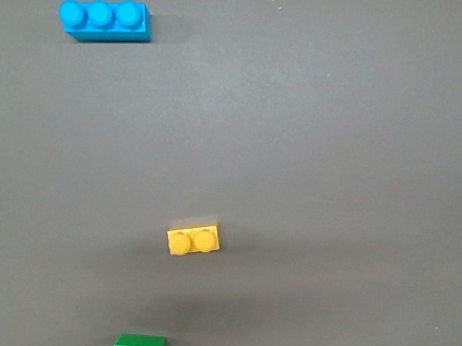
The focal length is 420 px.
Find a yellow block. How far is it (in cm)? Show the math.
Location: (187, 240)
Opposite edges: (168, 243), (218, 237)
Size in pixels = √((218 − 168)² + (243 − 237)²) = 50 px
Actual size ≈ 6.3 cm
Depth = focal length × actual size / size in pixels = 420 × 6.3 / 50 = 52.9 cm
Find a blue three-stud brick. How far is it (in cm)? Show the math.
Location: (99, 20)
Opposite edges: (61, 20), (150, 20)
Size in pixels = 150 − 61 = 89 px
Actual size ≈ 9.8 cm
Depth = focal length × actual size / size in pixels = 420 × 9.8 / 89 = 46.2 cm
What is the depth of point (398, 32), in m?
0.532
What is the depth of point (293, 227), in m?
0.574
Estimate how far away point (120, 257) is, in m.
0.573
